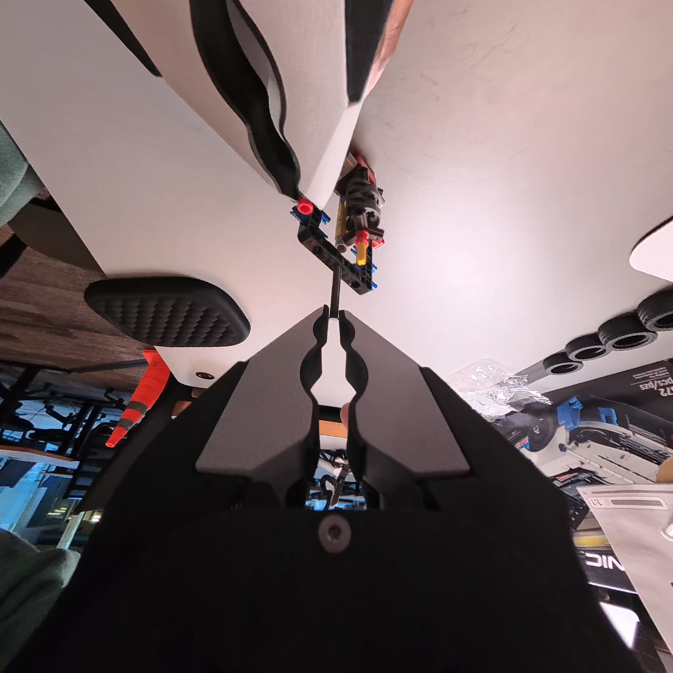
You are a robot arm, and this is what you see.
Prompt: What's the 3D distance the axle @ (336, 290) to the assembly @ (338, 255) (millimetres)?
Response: 20 millimetres.

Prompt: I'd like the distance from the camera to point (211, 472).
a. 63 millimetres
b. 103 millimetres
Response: a. 63 millimetres

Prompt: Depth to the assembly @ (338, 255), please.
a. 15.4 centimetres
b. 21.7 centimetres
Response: a. 15.4 centimetres

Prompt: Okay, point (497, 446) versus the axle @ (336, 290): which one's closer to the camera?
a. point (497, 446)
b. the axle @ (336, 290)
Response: a. point (497, 446)

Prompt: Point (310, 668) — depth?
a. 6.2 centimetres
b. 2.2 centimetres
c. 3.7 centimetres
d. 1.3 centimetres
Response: c. 3.7 centimetres

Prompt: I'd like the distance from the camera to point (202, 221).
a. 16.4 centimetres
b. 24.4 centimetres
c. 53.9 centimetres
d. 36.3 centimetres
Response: b. 24.4 centimetres

